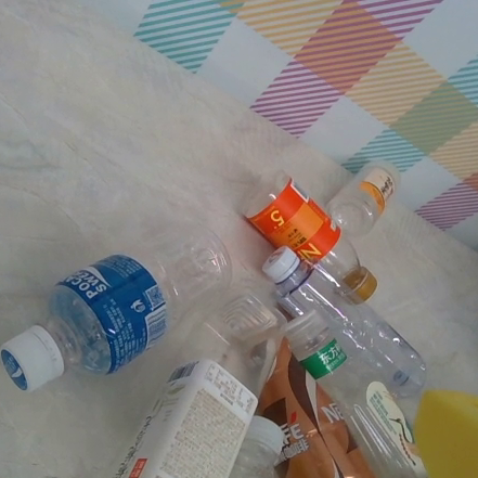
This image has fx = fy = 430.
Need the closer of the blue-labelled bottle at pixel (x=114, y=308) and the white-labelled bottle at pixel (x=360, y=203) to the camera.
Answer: blue-labelled bottle
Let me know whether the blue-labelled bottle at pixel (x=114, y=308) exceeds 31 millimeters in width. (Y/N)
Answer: Y
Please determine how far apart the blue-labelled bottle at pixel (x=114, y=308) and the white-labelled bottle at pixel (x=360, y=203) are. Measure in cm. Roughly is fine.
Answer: 35
